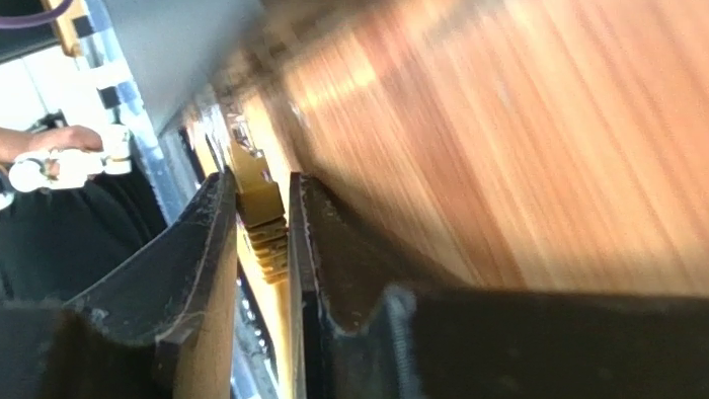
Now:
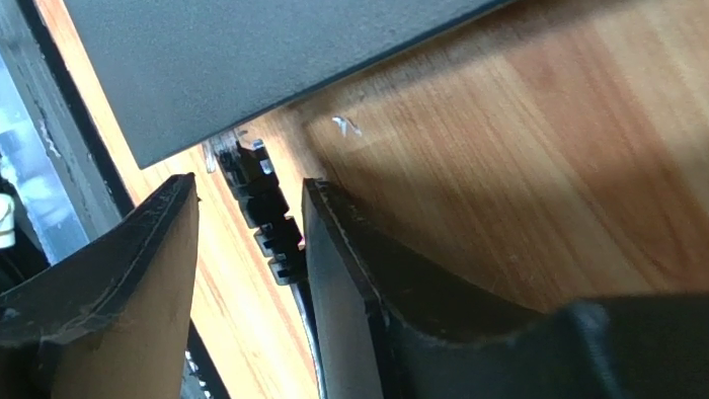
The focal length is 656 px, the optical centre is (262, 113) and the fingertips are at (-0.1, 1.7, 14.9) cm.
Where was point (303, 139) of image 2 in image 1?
[279, 122]
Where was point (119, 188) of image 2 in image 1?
[188, 146]
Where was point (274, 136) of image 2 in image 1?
[263, 116]
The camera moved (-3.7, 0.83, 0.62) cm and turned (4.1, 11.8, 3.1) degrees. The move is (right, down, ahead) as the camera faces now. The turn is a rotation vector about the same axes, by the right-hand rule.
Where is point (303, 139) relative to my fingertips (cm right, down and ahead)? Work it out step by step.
In image 1: (279, 122)
Lens distortion: small
Without the rotation = (279, 122) rotated by (-4.1, -11.8, -3.1) degrees = (144, 173)
Shift in x = 144 - 303 = -159 px
Pixels from centre = 144 - 262 = -118 px
Depth = (focal length * move right - pixels from centre * move ahead) / shift = (656 * (-3.7) - (-118) * 0.62) / (-159) = (-2427.2 - (-73.16)) / (-159) = -2354.04 / (-159) = 14.8 cm
Right of the camera = (x - centre x) * depth / focal length = (303 - 262) * 14.8 / 656 = 0.9 cm
Down from the camera = (y - centre y) * depth / focal length = (139 - 113) * 14.8 / 656 = 0.6 cm
From the fingertips = (right, down, depth) - fingertips = (0.9, 0.6, 14.8) - (-0.1, 1.7, 14.9) = (1.0, -1.1, -0.1) cm
Between the fingers? maybe
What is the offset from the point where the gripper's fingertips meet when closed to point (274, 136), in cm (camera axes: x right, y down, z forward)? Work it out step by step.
In image 1: (263, 116)
Lens distortion: small
Without the rotation = (263, 116) rotated by (-4.1, -11.8, -3.1) degrees = (127, 167)
Shift in x = 127 - 274 = -147 px
Pixels from centre = 127 - 262 = -135 px
Depth = (focal length * move right - pixels from centre * move ahead) / shift = (656 * (-3.7) - (-135) * 0.62) / (-147) = (-2427.2 - (-83.7)) / (-147) = -2343.5 / (-147) = 15.9 cm
Right of the camera = (x - centre x) * depth / focal length = (274 - 262) * 15.9 / 656 = 0.3 cm
Down from the camera = (y - centre y) * depth / focal length = (136 - 113) * 15.9 / 656 = 0.6 cm
From the fingertips = (right, down, depth) - fingertips = (0.3, 0.6, 15.9) - (-0.1, 1.7, 14.9) = (0.4, -1.1, 1.0) cm
Between the fingers? no
